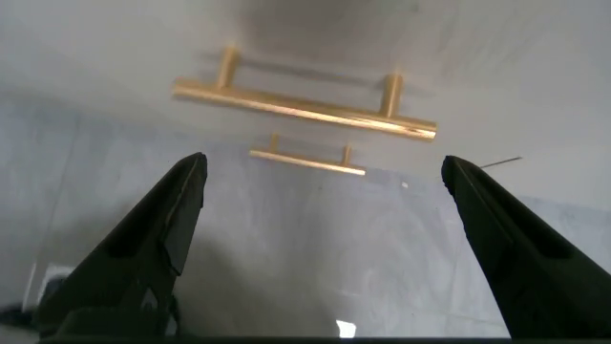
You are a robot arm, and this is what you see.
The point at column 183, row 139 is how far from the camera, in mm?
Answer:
582 mm
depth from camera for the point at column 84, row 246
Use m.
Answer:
0.564 m
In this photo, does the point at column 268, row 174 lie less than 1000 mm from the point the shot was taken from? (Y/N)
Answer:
Y
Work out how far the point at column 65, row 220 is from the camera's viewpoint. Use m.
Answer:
0.574 m
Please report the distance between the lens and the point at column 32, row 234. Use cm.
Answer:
57.4 cm
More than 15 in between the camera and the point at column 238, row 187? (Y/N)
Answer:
Y
